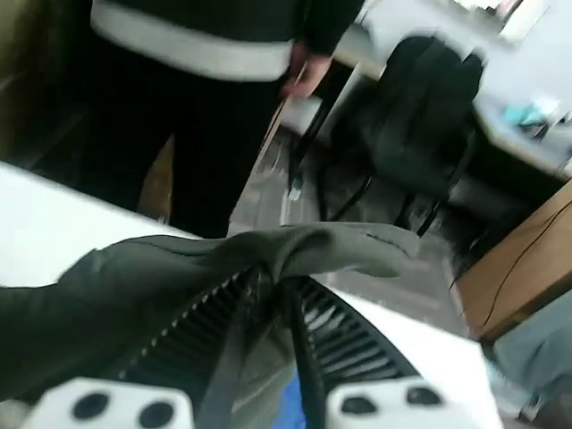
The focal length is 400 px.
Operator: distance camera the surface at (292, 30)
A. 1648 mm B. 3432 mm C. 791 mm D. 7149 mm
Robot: C
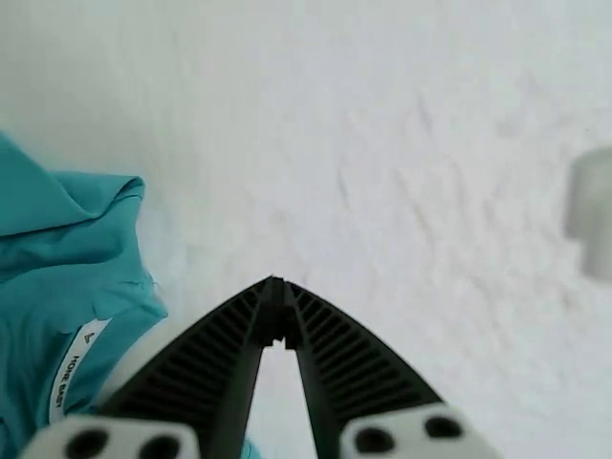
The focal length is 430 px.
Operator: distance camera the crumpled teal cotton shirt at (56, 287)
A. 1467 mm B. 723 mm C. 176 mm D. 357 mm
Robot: C
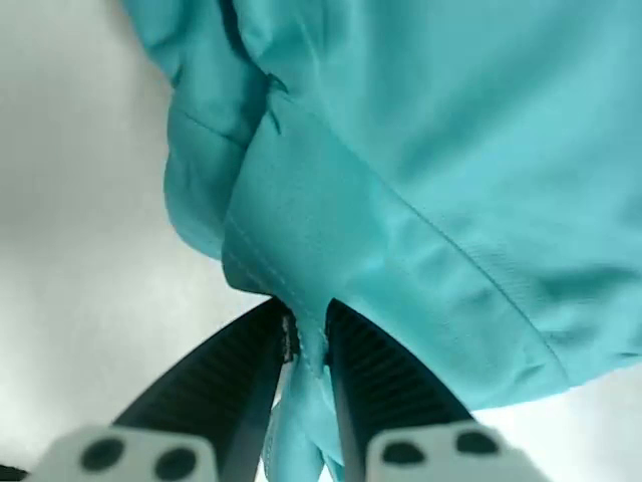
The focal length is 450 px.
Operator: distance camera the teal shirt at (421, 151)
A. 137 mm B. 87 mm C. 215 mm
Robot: A
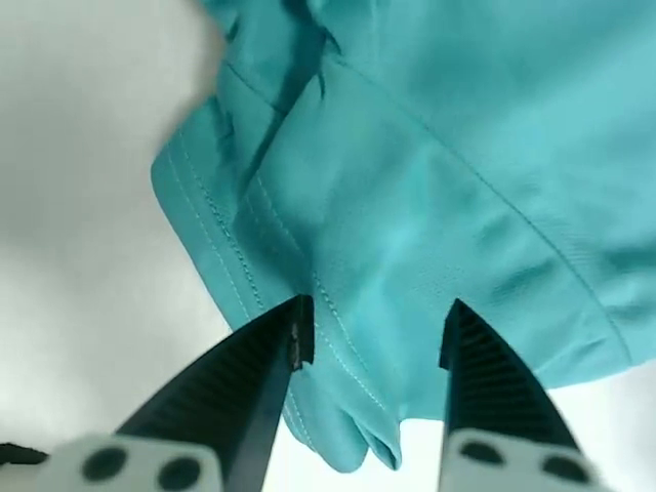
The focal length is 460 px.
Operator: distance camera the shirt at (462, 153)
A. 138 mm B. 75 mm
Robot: A
